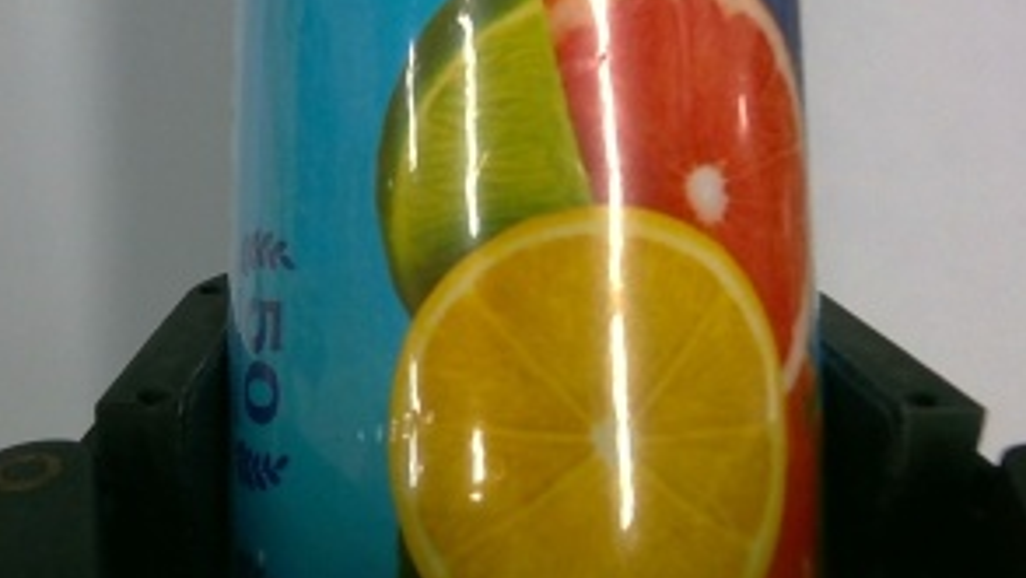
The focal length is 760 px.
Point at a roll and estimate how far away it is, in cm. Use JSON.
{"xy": [530, 253], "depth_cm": 6.5}
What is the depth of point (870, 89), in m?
0.28
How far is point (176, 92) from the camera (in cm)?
20.4
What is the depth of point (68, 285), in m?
0.20
